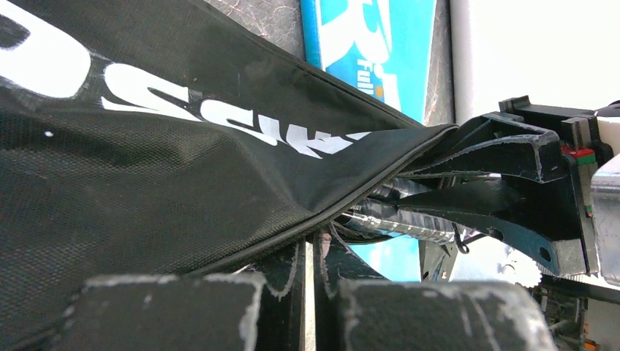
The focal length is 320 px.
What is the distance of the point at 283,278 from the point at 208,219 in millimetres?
58

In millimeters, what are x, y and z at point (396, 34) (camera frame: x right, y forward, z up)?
(81, 311, 141)

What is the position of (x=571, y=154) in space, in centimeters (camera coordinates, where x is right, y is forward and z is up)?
(11.6, 14.2, 1.0)

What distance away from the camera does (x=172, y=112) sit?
6.33 inches

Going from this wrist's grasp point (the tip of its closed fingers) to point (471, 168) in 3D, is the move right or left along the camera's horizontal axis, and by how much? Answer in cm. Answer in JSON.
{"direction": "right", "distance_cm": 9.1}

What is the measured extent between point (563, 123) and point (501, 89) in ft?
1.14

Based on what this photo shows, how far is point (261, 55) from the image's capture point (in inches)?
8.12

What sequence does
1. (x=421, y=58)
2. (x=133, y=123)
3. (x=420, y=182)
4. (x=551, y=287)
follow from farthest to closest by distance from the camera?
(x=551, y=287) → (x=421, y=58) → (x=420, y=182) → (x=133, y=123)

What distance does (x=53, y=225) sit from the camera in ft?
0.35

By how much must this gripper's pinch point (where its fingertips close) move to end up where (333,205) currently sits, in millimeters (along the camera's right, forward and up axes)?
(9, -19, 7)

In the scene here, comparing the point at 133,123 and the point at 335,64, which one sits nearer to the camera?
the point at 133,123

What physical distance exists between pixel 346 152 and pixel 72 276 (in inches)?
5.62

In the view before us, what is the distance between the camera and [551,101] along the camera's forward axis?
42.4cm

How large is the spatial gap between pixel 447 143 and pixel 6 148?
216 mm

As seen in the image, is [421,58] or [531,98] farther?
[531,98]

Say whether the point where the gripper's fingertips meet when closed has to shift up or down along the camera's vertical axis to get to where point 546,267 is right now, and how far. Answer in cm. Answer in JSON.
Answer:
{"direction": "down", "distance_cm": 2.8}

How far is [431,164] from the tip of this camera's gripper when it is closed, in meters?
0.09

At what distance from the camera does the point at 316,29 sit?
23.9 cm

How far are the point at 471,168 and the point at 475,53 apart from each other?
33.8cm

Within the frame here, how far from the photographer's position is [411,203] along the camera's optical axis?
213 millimetres

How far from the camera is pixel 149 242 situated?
114 mm

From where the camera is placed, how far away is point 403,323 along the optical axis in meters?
0.03

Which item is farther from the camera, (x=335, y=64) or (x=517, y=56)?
(x=517, y=56)

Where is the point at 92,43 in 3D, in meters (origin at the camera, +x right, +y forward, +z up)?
(-0.098, 0.138, 0.058)

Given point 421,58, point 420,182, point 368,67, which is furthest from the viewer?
point 421,58

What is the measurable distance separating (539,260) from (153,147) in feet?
0.65

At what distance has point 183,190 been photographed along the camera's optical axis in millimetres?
131
